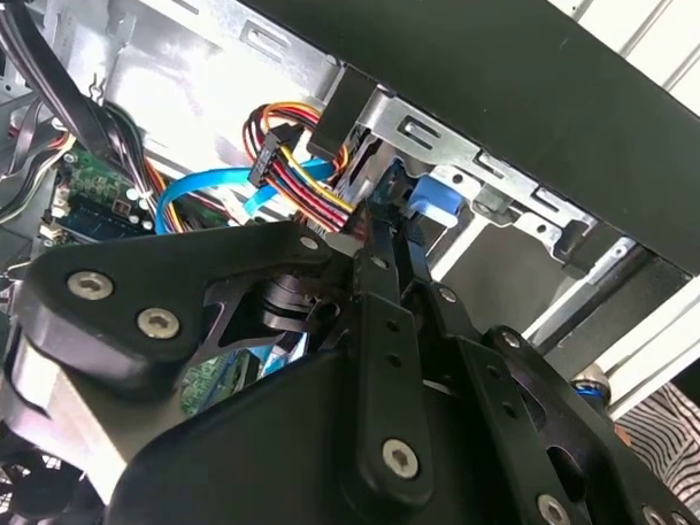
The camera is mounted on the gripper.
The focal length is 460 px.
The spot at pixel (585, 16) is at a depth of 26.5 centimetres.
Between the spot at pixel (572, 200) and the spot at pixel (447, 247), the lens is nearest to the spot at pixel (572, 200).
The difference in camera distance, the spot at pixel (72, 191) minus the spot at pixel (479, 118), is 18.2 centimetres.
The image puts the spot at pixel (13, 236) at a depth of 32.7 centimetres.
In the real scene, the spot at pixel (447, 247) and the spot at pixel (585, 16) are separated by 20.1 centimetres, point to point.
The spot at pixel (468, 357) appears at a camera distance of 9.5 centimetres.
The distance from the spot at pixel (468, 357) to the spot at pixel (572, 200) is 6.7 centimetres.
distance from the spot at pixel (13, 236) to the spot at pixel (72, 191) is roughly 7.0 centimetres
